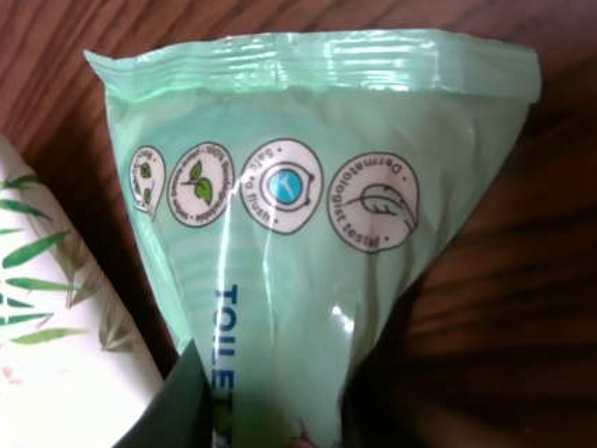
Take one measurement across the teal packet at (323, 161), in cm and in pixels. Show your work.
True size ≈ 6.0 cm
Opposite edges: (310, 34), (347, 382)
Size in pixels = √((347 - 310)² + (382 - 34)²) = 350 px
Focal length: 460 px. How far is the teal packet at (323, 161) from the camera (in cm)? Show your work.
Distance from the camera = focal length × true size / size in pixels = 460 × 6.0 / 350 = 7.9 cm
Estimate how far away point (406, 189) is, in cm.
7.3
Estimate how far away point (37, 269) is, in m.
0.114
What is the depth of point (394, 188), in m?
0.072
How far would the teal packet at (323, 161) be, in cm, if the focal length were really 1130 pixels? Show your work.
Distance from the camera = focal length × true size / size in pixels = 1130 × 6.0 / 350 = 19.4 cm
